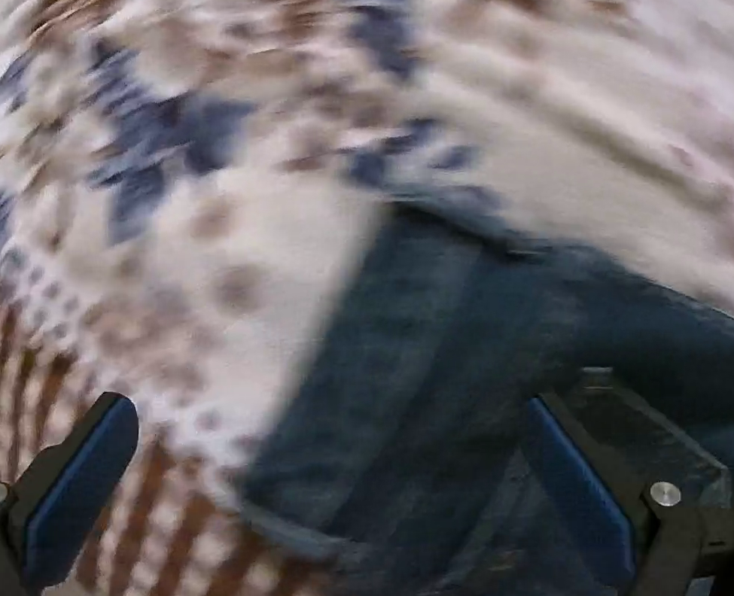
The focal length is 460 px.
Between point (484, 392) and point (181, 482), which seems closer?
point (484, 392)

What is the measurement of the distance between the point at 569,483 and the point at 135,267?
0.681ft

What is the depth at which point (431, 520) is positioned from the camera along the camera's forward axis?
0.160m

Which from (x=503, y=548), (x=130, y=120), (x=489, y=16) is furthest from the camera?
(x=130, y=120)

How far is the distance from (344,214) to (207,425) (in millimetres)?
111

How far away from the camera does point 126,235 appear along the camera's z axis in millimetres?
212

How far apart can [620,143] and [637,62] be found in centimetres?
4.8

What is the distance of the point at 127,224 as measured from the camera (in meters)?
0.212

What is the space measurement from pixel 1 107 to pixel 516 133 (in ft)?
1.173

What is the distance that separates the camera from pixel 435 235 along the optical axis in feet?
0.567

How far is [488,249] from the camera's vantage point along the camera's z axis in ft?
0.542

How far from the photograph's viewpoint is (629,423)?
0.473 feet

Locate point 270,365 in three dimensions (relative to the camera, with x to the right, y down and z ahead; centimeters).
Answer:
(-4.0, 2.9, 19.0)

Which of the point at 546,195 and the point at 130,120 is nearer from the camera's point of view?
the point at 546,195

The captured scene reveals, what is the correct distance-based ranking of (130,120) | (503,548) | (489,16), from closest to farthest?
(503,548), (489,16), (130,120)

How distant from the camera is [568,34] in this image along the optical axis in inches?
7.03

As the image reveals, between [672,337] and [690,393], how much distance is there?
23 mm

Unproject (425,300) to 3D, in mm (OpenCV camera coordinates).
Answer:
(21, 1, 167)

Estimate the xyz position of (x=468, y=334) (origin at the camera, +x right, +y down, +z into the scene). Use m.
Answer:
(0.036, 0.013, 0.161)

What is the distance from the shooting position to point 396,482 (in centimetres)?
16.4

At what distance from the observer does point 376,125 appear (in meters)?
0.194

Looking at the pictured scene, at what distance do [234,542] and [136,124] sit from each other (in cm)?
22.3

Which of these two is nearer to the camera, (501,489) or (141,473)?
(501,489)
